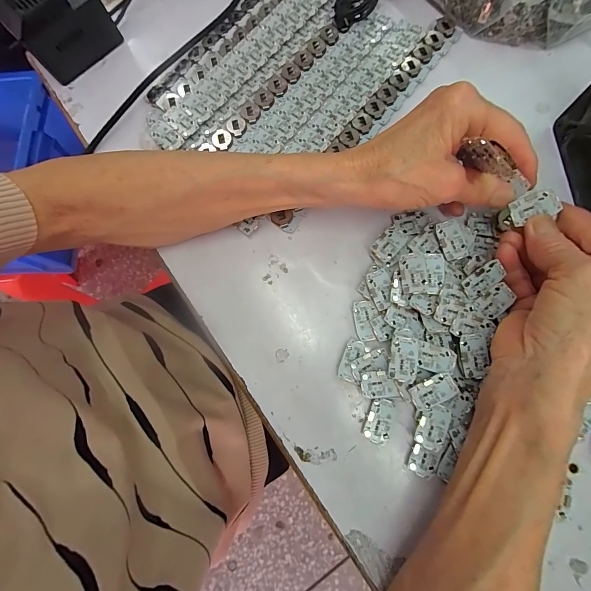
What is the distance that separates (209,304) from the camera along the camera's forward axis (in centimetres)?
26.3

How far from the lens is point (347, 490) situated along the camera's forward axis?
0.232 metres

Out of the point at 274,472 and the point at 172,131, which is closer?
the point at 172,131

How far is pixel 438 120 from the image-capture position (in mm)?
187

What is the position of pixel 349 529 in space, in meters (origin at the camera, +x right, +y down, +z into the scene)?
(0.035, 0.154, 0.227)

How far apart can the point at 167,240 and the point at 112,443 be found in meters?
0.164

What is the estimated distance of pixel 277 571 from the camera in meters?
0.945

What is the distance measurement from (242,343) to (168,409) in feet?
0.466

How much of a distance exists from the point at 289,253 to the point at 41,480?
8.44 inches

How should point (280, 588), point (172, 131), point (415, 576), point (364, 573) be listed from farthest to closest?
point (280, 588), point (172, 131), point (364, 573), point (415, 576)

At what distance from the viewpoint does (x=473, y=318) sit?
0.746ft

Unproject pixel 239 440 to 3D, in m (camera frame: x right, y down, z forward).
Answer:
(-0.062, 0.160, 0.378)

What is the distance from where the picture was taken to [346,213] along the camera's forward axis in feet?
0.882

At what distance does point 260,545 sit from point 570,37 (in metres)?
1.187

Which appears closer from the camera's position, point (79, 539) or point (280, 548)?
point (79, 539)

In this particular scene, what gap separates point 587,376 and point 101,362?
372 millimetres

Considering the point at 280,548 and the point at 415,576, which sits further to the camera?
the point at 280,548

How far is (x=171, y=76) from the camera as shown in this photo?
0.299 m

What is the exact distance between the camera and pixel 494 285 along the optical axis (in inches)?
9.05

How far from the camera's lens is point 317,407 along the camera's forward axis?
243mm

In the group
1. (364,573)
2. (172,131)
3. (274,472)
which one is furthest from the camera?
(274,472)

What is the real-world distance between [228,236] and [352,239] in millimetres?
99

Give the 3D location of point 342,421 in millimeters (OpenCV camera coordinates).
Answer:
(33, 89, 240)
